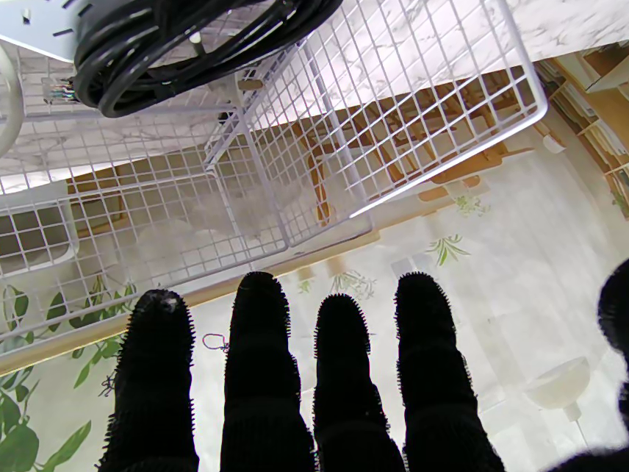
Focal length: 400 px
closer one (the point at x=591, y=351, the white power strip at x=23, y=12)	white power strip at x=23, y=12
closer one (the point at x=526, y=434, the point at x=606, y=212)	point at x=526, y=434
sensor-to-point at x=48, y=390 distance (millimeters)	651
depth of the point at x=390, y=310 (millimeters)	700
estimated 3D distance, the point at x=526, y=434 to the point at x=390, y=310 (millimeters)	313
